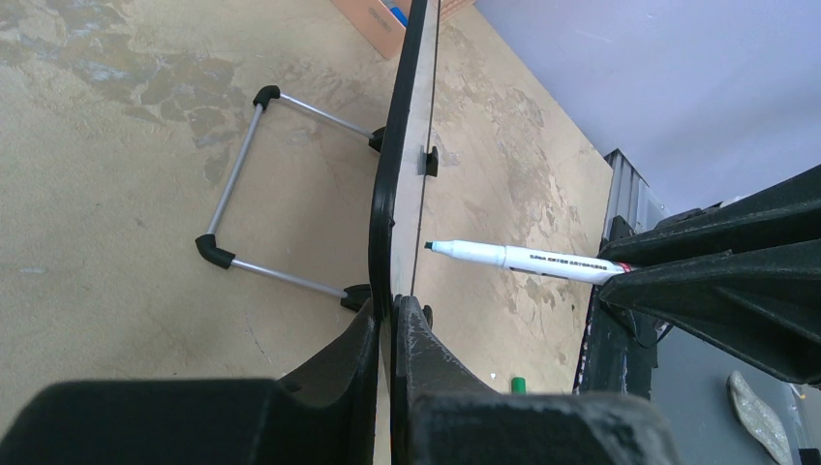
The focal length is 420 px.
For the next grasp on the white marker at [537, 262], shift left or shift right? right
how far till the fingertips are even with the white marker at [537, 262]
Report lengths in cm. 2.2 centimeters
